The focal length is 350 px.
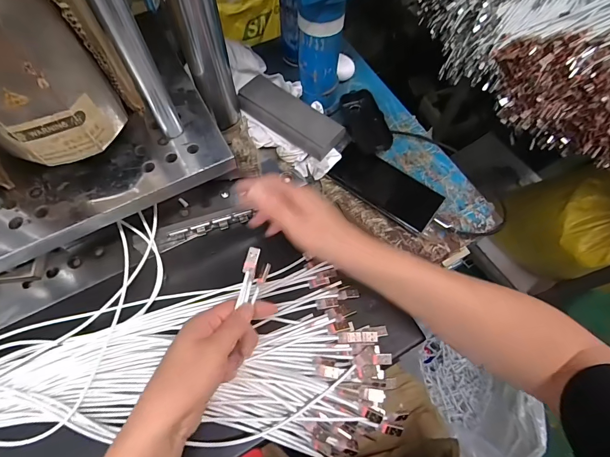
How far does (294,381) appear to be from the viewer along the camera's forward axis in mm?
384

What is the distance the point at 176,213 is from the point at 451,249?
38.2 cm

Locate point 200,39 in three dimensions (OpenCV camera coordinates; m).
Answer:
(-0.114, -0.207, 0.384)

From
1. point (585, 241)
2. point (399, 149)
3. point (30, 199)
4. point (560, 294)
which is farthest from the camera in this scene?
point (560, 294)

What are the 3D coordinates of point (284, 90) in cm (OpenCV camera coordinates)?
(-3.1, -20.5, 52.3)

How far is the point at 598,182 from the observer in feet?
2.65

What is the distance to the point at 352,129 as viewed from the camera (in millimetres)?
516

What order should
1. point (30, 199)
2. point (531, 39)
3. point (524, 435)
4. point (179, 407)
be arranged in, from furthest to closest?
point (524, 435), point (531, 39), point (30, 199), point (179, 407)

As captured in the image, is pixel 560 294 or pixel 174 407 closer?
pixel 174 407

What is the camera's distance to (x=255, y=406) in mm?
379

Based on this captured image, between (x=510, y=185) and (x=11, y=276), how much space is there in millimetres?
1555

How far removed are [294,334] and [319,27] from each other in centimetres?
36.9

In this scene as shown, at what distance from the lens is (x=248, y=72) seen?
530 mm

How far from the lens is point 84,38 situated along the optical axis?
0.28 m

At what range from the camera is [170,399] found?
0.28 metres

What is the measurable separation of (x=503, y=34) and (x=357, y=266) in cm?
55.3

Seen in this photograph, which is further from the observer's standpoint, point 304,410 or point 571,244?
point 571,244

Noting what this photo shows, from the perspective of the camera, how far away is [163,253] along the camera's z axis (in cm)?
44.9

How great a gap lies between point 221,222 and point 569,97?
58.1 cm

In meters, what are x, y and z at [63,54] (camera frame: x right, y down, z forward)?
(-0.186, -0.135, 0.271)

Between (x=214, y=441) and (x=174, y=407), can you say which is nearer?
(x=174, y=407)

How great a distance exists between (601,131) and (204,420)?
69.5 centimetres

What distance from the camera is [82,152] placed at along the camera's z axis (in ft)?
1.07
